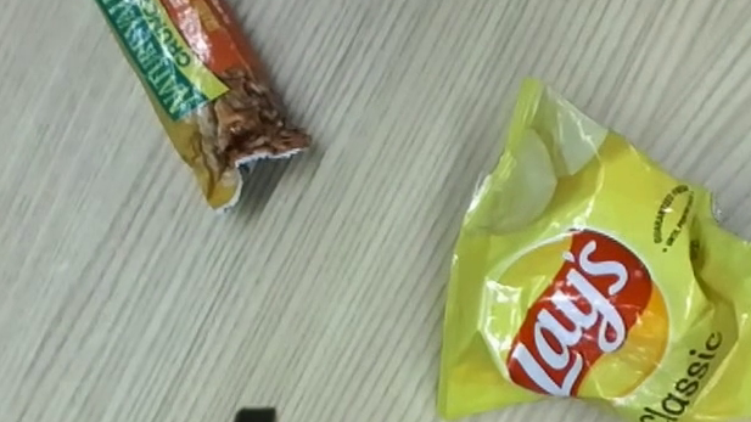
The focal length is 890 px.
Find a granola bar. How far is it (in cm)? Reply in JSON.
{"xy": [173, 45], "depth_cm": 31.7}
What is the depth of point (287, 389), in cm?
35.3
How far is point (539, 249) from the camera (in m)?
0.290
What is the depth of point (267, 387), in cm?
35.4
